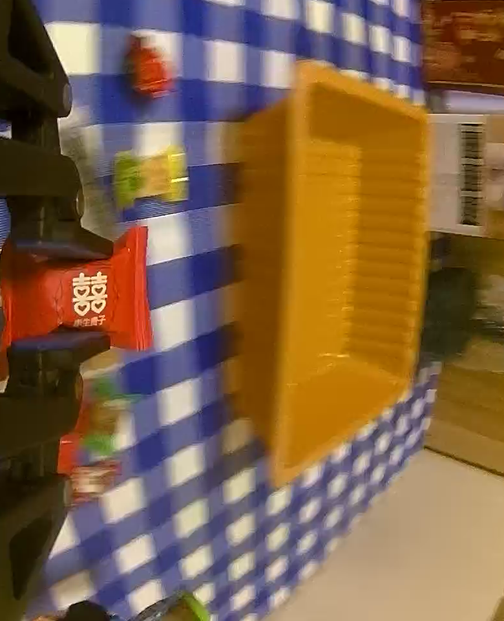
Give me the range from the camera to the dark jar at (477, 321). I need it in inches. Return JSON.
{"result_in": 21.2}
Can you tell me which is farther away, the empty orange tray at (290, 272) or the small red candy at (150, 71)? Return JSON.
{"result": "empty orange tray"}
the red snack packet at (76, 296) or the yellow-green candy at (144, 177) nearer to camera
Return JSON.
{"result": "red snack packet"}
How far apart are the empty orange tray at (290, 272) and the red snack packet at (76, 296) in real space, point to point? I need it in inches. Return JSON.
{"result_in": 6.2}
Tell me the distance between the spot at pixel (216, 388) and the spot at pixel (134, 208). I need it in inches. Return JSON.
{"result_in": 5.8}
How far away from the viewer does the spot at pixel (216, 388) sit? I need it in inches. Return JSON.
{"result_in": 13.7}
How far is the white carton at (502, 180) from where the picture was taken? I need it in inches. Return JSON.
{"result_in": 17.6}
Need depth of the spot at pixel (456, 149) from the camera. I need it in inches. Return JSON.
{"result_in": 18.6}
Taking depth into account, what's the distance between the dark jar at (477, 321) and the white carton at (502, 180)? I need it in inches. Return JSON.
{"result_in": 6.9}
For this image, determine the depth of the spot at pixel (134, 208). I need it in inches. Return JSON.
{"result_in": 10.3}
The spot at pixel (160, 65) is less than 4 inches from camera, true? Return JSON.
{"result": false}
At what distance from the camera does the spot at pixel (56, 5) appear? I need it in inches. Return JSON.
{"result_in": 7.5}
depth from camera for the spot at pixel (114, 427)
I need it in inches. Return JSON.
{"result_in": 10.3}
